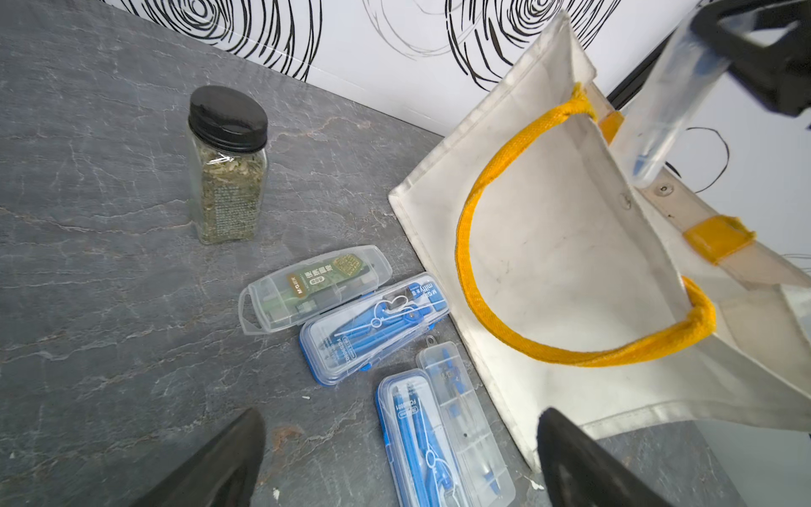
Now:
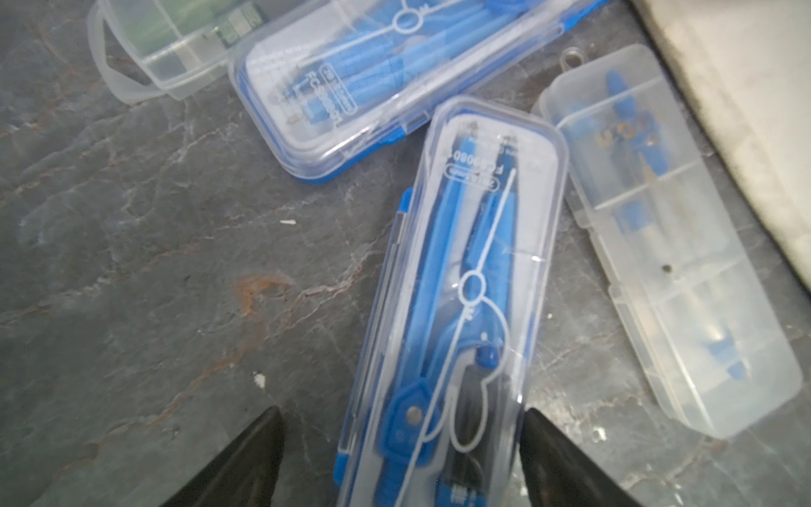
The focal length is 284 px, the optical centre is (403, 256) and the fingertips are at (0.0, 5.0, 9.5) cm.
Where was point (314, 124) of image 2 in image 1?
[337, 360]
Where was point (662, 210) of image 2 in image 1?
[463, 409]
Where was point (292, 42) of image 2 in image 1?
[331, 323]
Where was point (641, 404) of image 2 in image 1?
out of view
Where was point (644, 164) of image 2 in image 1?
[455, 389]
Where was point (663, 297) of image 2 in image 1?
[465, 448]
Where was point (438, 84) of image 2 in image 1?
[385, 346]
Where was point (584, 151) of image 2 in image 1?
[435, 380]
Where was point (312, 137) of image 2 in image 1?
[335, 366]
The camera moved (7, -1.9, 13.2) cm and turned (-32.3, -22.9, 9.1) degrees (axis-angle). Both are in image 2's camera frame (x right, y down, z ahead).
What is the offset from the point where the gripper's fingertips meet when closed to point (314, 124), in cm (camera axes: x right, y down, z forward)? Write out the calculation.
Same point in image 1: (337, 360)
Lens distortion: small
Without the rotation = (337, 360) rotated by (32.3, 22.9, -9.1) degrees = (459, 193)
Disparity in x = 459 − 314 = 145 px
Pixels from centre = 459 − 403 = 56 px
Depth = (focal length × move right − pixels from centre × move ahead) / disparity = (284 × 7 − 56 × 13.2) / 145 = (1988 − 739.2) / 145 = 1248.8 / 145 = 8.6 cm
Right of the camera ≈ -2.7 cm
Down from the camera ≈ -3.8 cm
From the fingertips = (right, down, depth) − fingertips = (-2.7, -3.8, 8.6) − (0.0, 5.0, 9.5) = (-2.7, -8.8, -0.9) cm
Would closing now pinch that exact spot? no
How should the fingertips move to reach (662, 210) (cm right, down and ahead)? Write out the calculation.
Same point in image 1: (463, 409)
Lens distortion: small
Without the rotation = (463, 409) rotated by (32.3, 22.9, -9.1) degrees = (599, 224)
Disparity in x = 599 − 662 = -63 px
Pixels from centre = 599 − 403 = 196 px
Depth = (focal length × move right − pixels from centre × move ahead) / disparity = (284 × 7 − 196 × 13.2) / (-63) = (1988 − 2587.2) / (-63) = -599.2 / (-63) = 9.5 cm
Right of the camera = (x − centre x) × depth / focal length = (662 − 403) × 9.5 / 284 = 8.7 cm
Down from the camera = (y − centre y) × depth / focal length = (210 − 256) × 9.5 / 284 = -1.5 cm
From the fingertips = (right, down, depth) − fingertips = (8.7, -1.5, 9.5) − (0.0, 5.0, 9.5) = (8.7, -6.5, 0.0) cm
Would closing now pinch that exact spot? no
